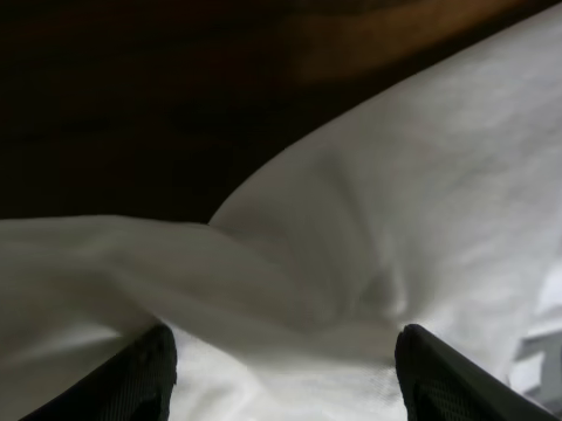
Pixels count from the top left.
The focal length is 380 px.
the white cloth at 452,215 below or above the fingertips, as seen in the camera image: above
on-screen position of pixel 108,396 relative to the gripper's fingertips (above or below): below
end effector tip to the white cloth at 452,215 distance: 63 millimetres
